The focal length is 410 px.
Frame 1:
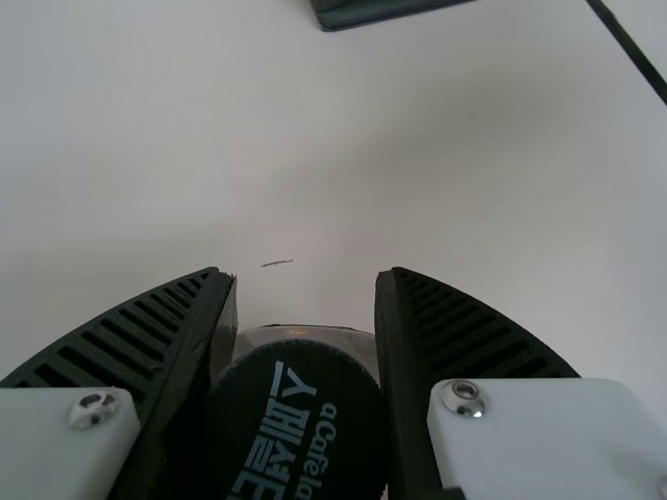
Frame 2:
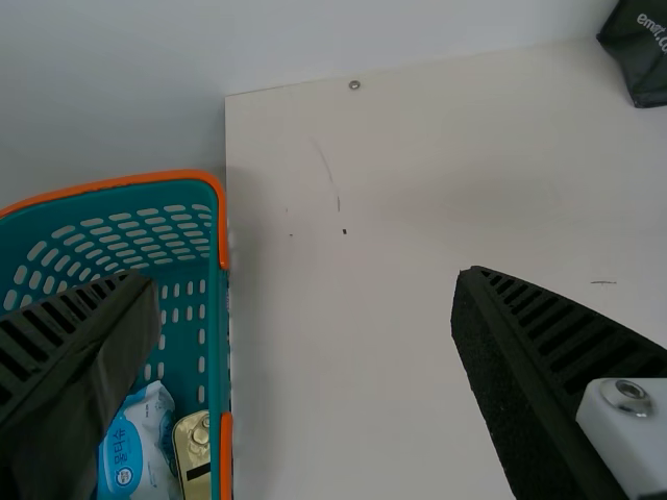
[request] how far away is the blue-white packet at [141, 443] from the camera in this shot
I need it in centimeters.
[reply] 44.2 centimetres.
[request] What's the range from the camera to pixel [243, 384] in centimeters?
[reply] 38.1 centimetres.
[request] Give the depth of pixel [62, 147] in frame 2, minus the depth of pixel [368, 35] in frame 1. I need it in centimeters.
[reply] 18.9 centimetres.
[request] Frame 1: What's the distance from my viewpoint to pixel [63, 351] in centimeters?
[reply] 8.2 centimetres.
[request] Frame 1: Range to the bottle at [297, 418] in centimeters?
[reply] 8.3 centimetres.
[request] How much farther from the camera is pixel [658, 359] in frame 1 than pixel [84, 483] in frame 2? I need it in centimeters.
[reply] 22.1 centimetres.
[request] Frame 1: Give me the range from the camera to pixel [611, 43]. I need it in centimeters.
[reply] 40.2 centimetres.
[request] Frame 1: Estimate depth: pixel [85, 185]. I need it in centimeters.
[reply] 30.3 centimetres.
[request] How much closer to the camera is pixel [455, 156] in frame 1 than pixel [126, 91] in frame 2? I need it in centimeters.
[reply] 15.6 centimetres.
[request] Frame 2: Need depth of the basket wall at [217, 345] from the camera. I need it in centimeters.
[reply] 33.9 centimetres.
